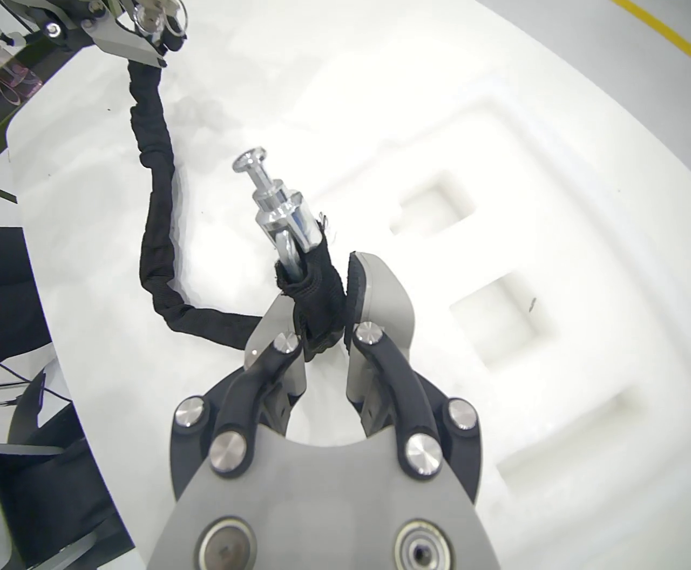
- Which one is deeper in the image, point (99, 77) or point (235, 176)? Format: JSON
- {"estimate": "point (99, 77)"}
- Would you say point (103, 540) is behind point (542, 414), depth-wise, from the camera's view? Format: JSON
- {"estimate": true}
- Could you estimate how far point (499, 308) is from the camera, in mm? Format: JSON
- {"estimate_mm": 175}
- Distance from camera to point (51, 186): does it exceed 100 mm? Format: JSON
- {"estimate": true}
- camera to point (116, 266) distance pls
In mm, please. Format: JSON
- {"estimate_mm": 276}
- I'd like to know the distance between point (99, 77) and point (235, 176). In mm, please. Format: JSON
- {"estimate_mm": 318}
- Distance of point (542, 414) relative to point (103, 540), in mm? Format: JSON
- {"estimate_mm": 805}
